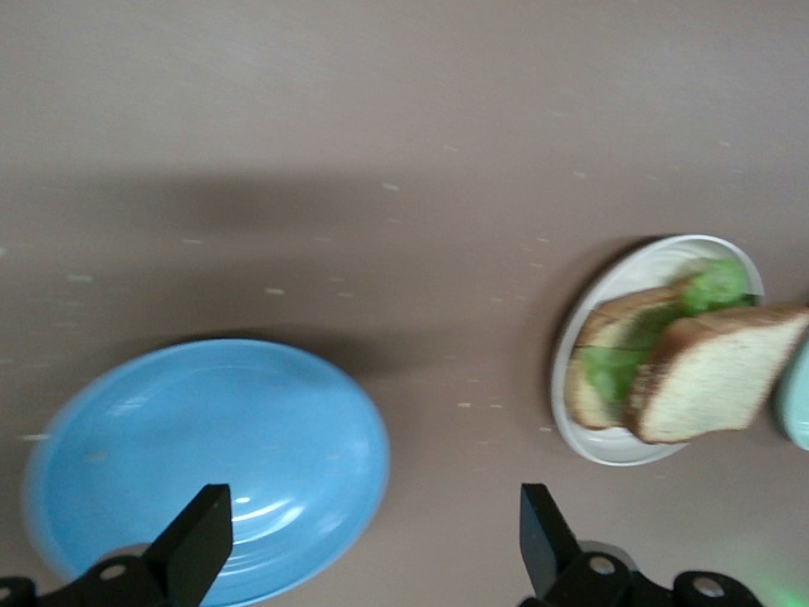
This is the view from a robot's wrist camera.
### how far is the slice @ (712, 369) off the gripper centerline, left or right?
220 millimetres right

### In the direction the gripper is pointing, how far off is the slice @ (712, 369)?
173 millimetres

### What's the tool-frame vertical offset between the gripper's line and the slice @ (712, 369)?
5 millimetres up

